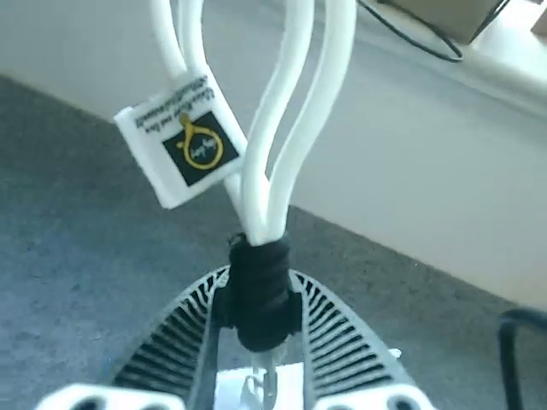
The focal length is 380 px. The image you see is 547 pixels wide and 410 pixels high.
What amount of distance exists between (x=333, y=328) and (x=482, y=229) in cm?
43.6

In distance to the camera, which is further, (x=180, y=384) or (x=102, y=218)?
(x=102, y=218)

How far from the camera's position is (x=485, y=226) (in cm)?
46.8

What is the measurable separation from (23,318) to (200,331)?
0.345 m

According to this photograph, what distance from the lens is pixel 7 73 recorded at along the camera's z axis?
0.526m

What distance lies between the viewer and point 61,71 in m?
0.493

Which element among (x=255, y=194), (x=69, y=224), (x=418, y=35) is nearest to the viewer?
(x=255, y=194)

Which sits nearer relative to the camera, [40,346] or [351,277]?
[40,346]

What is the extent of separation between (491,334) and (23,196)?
0.573 m

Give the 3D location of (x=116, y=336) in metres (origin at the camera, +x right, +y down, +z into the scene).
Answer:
(-0.159, 0.123, 0.364)

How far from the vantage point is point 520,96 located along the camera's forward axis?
0.326 meters

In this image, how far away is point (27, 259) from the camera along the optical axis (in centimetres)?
39.0

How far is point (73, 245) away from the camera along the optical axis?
41.3 centimetres

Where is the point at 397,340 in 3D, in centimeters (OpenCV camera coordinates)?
(12.5, 15.2, 43.6)

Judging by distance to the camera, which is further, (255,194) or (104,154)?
(104,154)

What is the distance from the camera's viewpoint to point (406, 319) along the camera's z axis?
18.00 inches

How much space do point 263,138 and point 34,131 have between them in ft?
1.669

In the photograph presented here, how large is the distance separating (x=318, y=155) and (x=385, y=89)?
11.5cm

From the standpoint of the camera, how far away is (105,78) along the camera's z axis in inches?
18.82

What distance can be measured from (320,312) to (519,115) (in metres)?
0.345

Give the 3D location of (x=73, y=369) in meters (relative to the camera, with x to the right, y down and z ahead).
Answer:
(-0.185, 0.143, 0.337)

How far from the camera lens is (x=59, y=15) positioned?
0.431 m

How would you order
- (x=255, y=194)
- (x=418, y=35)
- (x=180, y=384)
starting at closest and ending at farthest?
(x=180, y=384), (x=255, y=194), (x=418, y=35)
